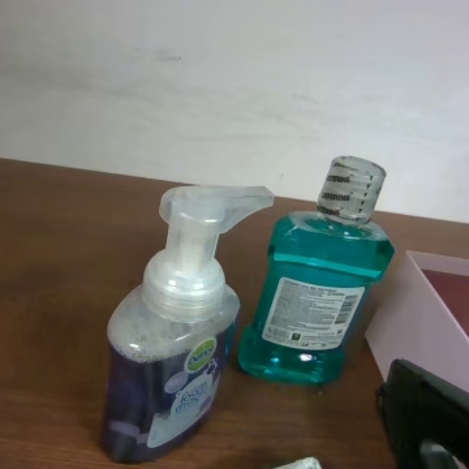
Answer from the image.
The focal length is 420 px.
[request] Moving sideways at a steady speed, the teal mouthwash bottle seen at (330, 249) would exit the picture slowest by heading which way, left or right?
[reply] Left.
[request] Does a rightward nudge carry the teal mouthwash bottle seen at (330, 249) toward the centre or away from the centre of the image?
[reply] Away from the centre.
